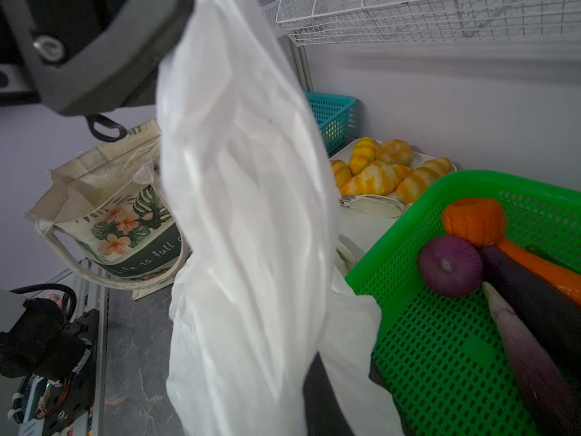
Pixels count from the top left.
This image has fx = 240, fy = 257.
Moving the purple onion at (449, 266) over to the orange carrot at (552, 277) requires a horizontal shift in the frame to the right.
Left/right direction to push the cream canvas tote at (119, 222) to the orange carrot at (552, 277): right.
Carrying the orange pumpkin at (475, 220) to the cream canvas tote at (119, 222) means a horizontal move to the left in the frame.
